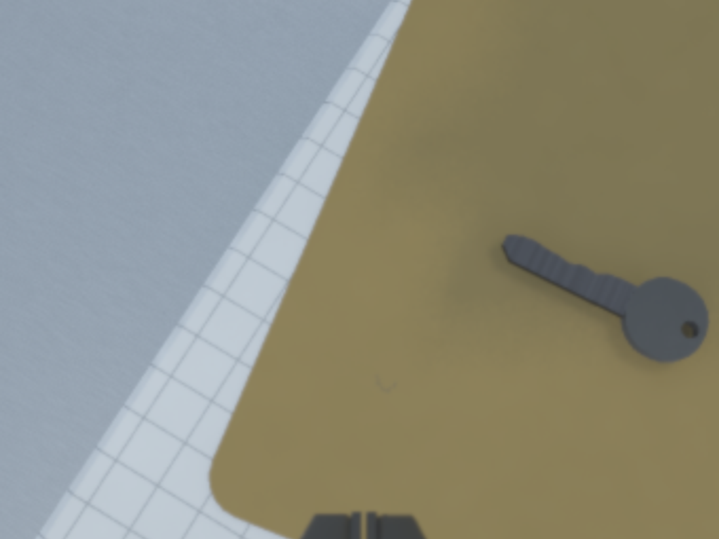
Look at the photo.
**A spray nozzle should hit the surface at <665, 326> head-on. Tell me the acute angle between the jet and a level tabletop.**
90 deg

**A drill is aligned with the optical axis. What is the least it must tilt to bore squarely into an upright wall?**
75 deg

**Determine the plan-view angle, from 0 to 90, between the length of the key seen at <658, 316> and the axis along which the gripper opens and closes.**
17 deg

